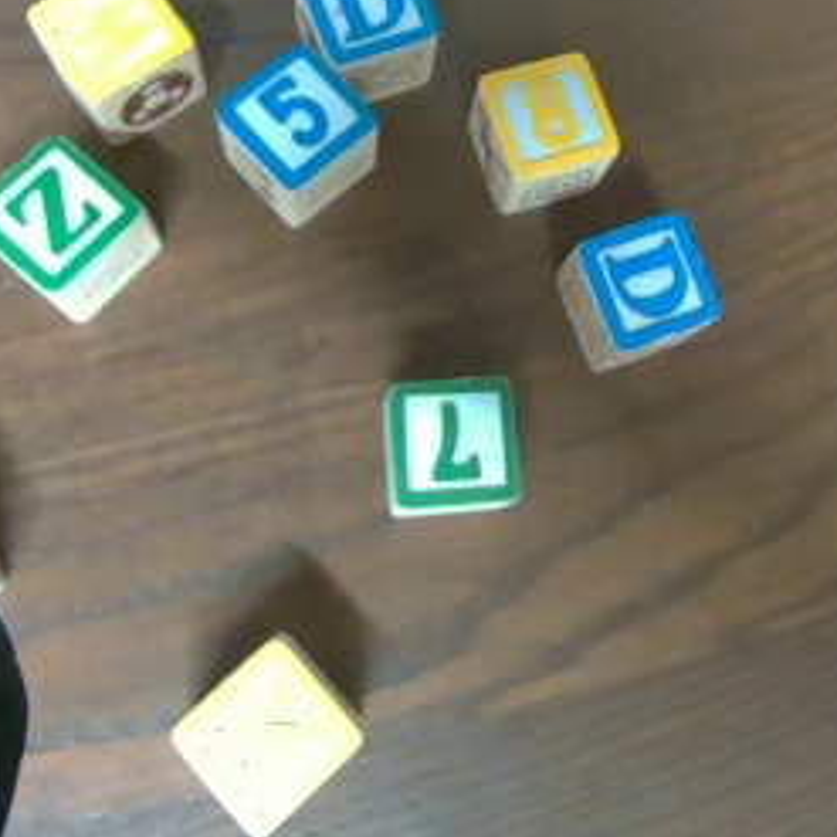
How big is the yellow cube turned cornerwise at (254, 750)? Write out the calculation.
Physical size ≈ 3.2 cm
Edge pixels: (211, 789), (328, 685)
Size in pixels = sqrt((328 - 211)^2 + (789 - 685)^2) = 157 px
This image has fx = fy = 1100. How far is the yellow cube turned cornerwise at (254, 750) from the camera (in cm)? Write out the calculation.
Distance from the camera = focal length * physical size / size in pixels = 1100 * 3.2 / 157 = 22.4 cm
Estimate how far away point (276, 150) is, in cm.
27.3
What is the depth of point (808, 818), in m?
0.286
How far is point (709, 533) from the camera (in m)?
0.301
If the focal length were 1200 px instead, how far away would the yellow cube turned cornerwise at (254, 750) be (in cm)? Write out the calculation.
Distance from the camera = focal length * physical size / size in pixels = 1200 * 3.2 / 157 = 24.5 cm
